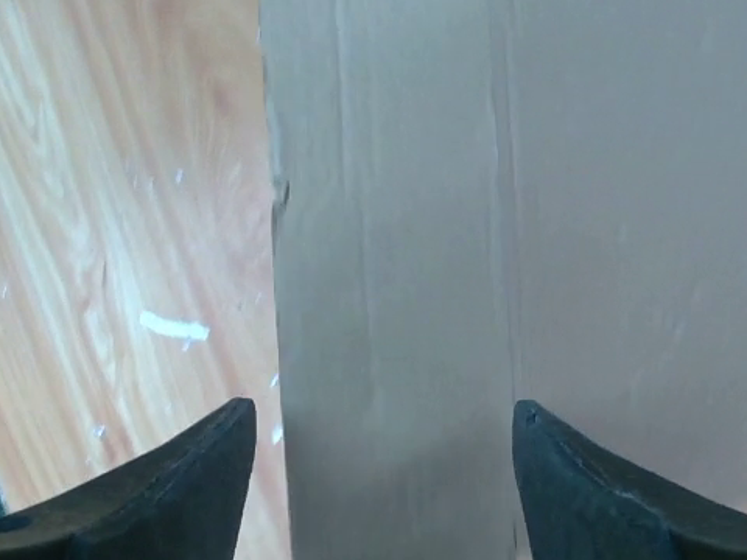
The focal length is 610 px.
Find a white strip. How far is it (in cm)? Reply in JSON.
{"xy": [176, 329], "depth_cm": 29.2}
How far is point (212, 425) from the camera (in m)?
0.12
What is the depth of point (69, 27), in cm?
29.3
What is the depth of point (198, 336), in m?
0.29
